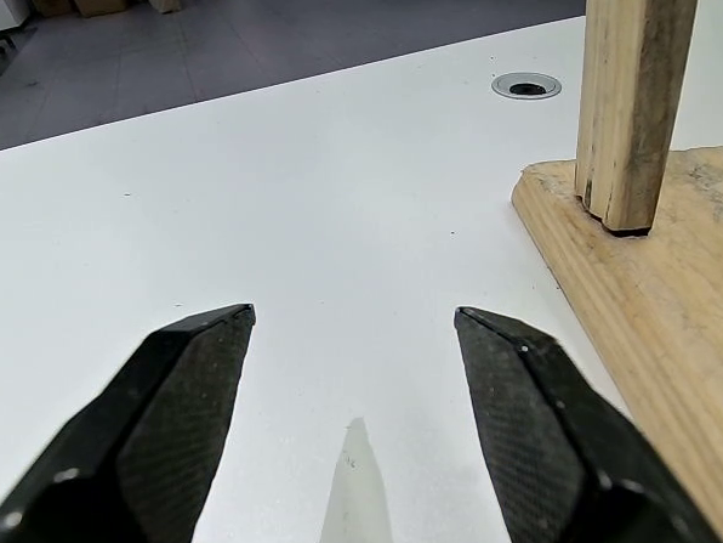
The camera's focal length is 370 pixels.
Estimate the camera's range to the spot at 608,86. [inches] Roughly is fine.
6
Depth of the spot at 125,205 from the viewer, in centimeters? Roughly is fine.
27
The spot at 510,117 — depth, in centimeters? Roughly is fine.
32
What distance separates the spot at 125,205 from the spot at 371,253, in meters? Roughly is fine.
0.18
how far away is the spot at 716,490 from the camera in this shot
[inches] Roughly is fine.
4
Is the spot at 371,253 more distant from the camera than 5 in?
yes
